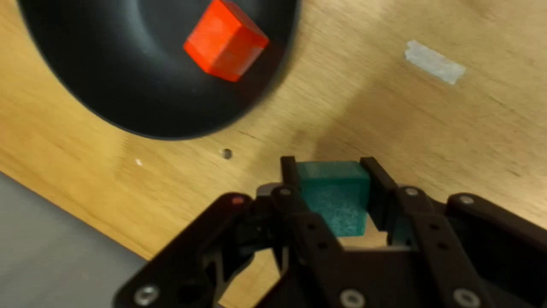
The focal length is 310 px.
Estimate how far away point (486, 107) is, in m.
0.215
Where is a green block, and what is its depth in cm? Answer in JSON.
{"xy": [336, 205], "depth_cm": 15.2}
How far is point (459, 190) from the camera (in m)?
0.236
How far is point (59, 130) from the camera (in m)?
0.306
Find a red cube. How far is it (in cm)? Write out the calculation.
Pixel: (226, 40)
Opposite edges: (199, 21), (252, 64)
Size in the image = √((252 - 199)² + (64 - 21)²) = 68 px
Real size ≈ 4.5 cm
Distance = focal length × real size / size in the image = 310 × 4.5 / 68 = 20.5 cm
